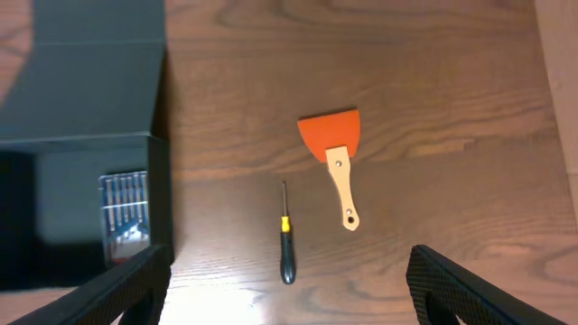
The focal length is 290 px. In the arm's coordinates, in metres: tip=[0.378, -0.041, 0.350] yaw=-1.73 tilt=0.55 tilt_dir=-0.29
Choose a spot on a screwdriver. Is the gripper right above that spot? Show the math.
Screwdriver: pixel (286, 239)
Spot straight below the gripper: (268, 210)
Gap right in the picture ≈ 0.028 m
Gap up in the picture ≈ -0.044 m
Picture right, in the arm's axes = (cos(yaw), sin(yaw)) = (cos(-1.73), sin(-1.73)) = (-0.159, -0.987)
Picture up, in the arm's axes = (-sin(yaw), cos(yaw)) = (0.987, -0.159)
Move = gap right · picture right + gap up · picture up = 0.028 · (-0.159, -0.987) + (-0.044) · (0.987, -0.159) = (-0.048, -0.021) m
Goal = tip + move = (0.378, -0.041) + (-0.048, -0.021) = (0.330, -0.062) m
Length of the move = √((-0.048)² + (-0.021)²) = 0.052 m
Lined up (within 0.02 m)? 0.052 ≥ 0.02, so no
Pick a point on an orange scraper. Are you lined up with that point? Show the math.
Orange scraper: pixel (333, 154)
Spot straight below the gripper: (268, 210)
Gap right in the picture ≈ 0.099 m
Gap up in the picture ≈ 0.086 m
Picture right, in the arm's axes = (cos(yaw), sin(yaw)) = (cos(-1.73), sin(-1.73)) = (-0.159, -0.987)
Picture up, in the arm's axes = (-sin(yaw), cos(yaw)) = (0.987, -0.159)
Move = gap right · picture right + gap up · picture up = 0.099 · (-0.159, -0.987) + 0.086 · (0.987, -0.159) = (0.069, -0.111) m
Goal = tip + move = (0.378, -0.041) + (0.069, -0.111) = (0.447, -0.152) m
Length of the move = √(0.069² + (-0.111)²) = 0.131 m
Lined up (within 0.02 m)? 0.131 ≥ 0.02, so no
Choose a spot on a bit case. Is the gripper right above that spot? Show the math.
Bit case: pixel (125, 217)
Spot straight below the gripper: (268, 210)
Gap right in the picture ≈ -0.210 m
Gap up in the picture ≈ -0.010 m
Picture right, in the arm's axes = (cos(yaw), sin(yaw)) = (cos(-1.73), sin(-1.73)) = (-0.159, -0.987)
Picture up, in the arm's axes = (-sin(yaw), cos(yaw)) = (0.987, -0.159)
Move = gap right · picture right + gap up · picture up = -0.210 · (-0.159, -0.987) + (-0.010) · (0.987, -0.159) = (0.024, 0.209) m
Goal = tip + move = (0.378, -0.041) + (0.024, 0.209) = (0.402, 0.168) m
Length of the move = √(0.024² + 0.209²) = 0.210 m
Lined up (within 0.02 m)? 0.210 ≥ 0.02, so no
